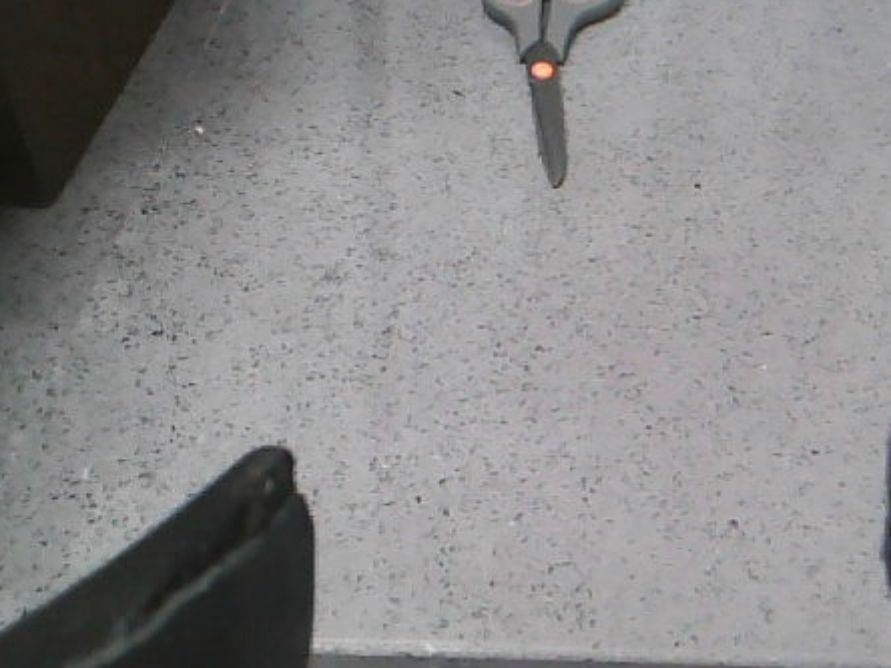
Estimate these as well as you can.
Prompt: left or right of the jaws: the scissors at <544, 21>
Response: left

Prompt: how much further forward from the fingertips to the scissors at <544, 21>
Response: around 44.6 cm

